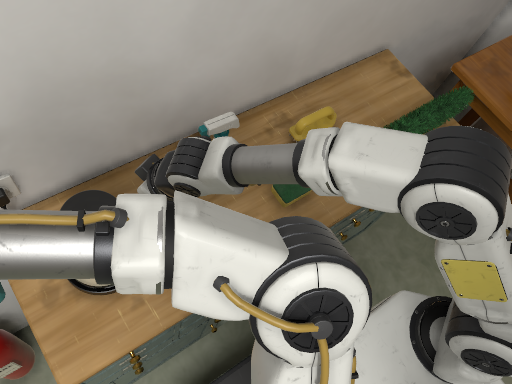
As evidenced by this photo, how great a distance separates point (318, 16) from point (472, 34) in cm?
120.2

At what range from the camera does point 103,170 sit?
1115 mm

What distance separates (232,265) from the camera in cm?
29.2

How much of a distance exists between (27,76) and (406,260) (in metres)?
1.832

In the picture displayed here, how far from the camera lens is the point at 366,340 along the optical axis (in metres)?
0.649

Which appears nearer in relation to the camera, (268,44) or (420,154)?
(420,154)

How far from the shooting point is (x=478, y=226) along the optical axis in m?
0.388

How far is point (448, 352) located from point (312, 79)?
96.3cm

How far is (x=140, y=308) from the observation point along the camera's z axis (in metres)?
0.983

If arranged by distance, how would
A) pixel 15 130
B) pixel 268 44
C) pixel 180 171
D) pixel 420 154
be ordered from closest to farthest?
1. pixel 420 154
2. pixel 180 171
3. pixel 15 130
4. pixel 268 44

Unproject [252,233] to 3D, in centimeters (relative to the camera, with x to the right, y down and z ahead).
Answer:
(-0.2, 2.9, 31.0)

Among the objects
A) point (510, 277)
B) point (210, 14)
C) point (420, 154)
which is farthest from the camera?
point (210, 14)

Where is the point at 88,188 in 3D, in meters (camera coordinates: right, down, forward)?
(-0.409, -0.009, 1.089)

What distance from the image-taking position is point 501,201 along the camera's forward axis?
0.374 metres

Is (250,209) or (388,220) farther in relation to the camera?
(388,220)

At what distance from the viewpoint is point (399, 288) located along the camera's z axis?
2.045 metres

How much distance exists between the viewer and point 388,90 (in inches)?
56.54

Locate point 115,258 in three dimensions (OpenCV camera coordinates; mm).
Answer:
(-86, 41, 274)

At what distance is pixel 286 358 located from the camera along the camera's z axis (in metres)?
0.318

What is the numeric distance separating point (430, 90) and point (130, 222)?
2343 millimetres

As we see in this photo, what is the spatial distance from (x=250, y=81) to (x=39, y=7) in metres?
0.608

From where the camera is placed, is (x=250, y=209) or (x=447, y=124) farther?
(x=447, y=124)

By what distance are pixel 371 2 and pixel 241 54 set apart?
0.429 metres
